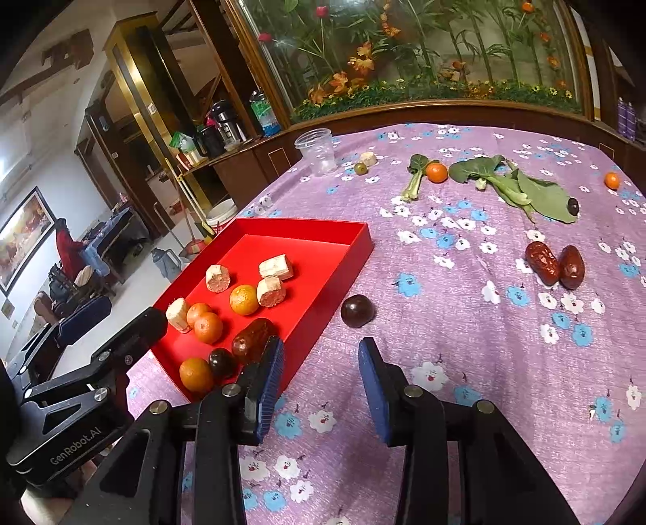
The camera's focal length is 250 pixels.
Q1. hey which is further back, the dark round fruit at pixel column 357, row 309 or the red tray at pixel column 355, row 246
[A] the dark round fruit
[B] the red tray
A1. B

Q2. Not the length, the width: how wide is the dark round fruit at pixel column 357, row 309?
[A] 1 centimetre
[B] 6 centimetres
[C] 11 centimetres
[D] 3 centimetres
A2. D

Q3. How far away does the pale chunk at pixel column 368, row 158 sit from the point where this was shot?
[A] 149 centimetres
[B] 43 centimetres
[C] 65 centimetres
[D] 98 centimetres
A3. B

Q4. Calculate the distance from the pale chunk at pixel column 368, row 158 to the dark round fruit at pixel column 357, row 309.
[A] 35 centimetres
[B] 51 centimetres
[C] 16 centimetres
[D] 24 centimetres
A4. A

